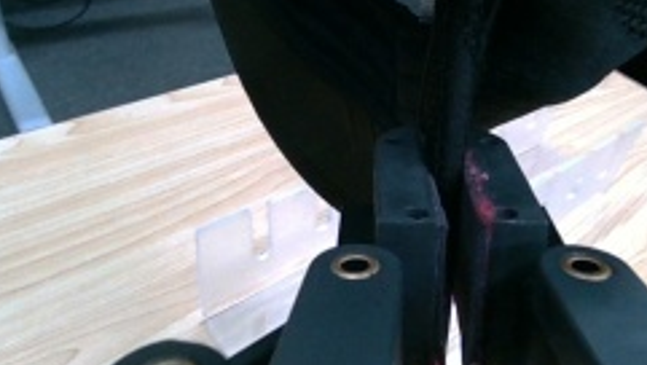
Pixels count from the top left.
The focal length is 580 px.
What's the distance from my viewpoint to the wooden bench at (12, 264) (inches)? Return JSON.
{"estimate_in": 13.0}
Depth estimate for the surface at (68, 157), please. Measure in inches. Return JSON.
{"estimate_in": 15.5}
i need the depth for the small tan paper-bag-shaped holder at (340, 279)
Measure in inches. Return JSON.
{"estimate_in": null}
